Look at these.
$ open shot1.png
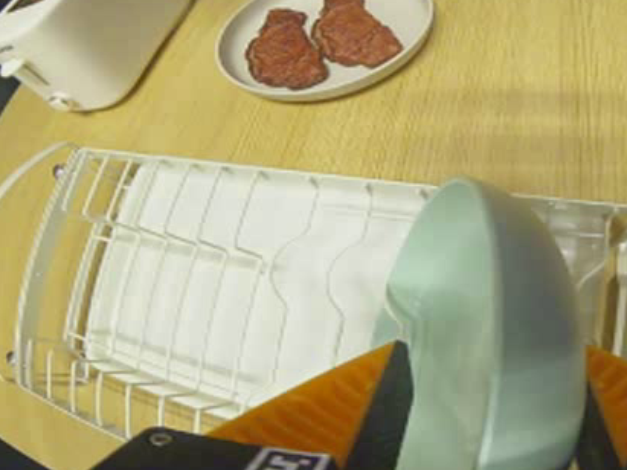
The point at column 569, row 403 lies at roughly 4in from the camera.
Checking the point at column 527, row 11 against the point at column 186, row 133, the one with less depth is the point at column 527, row 11.
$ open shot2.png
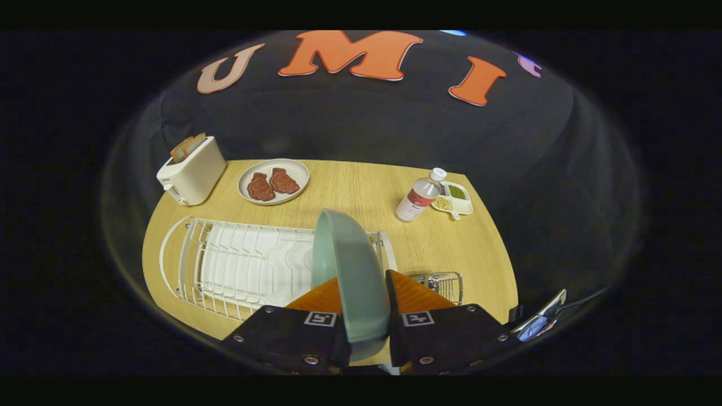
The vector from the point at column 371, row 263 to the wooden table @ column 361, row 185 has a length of 17in.
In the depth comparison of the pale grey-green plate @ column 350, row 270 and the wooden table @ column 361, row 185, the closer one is the pale grey-green plate.
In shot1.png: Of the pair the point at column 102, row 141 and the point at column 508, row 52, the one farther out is the point at column 102, row 141.
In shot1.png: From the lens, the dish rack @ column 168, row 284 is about 16in away.
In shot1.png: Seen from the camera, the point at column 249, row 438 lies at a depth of 4in.
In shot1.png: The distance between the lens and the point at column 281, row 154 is 16in.
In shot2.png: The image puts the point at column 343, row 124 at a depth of 20in.
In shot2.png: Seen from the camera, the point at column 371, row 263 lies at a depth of 4in.
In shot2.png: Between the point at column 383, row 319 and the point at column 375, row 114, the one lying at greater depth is the point at column 375, row 114.
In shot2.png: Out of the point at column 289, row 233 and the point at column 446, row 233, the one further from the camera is the point at column 446, row 233.
